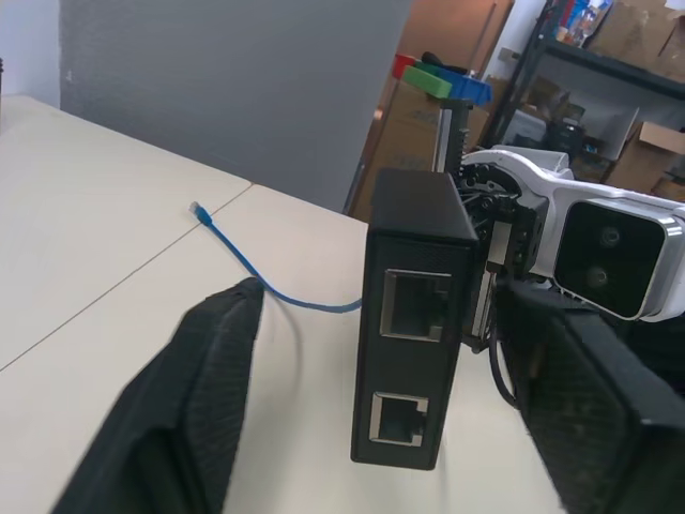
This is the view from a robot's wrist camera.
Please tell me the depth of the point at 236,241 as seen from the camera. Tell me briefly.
45.3cm or so.
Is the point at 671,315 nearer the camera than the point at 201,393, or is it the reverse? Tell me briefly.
The nearer one is the point at 201,393.
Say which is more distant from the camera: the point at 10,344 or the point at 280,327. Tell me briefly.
The point at 280,327 sits farther back.
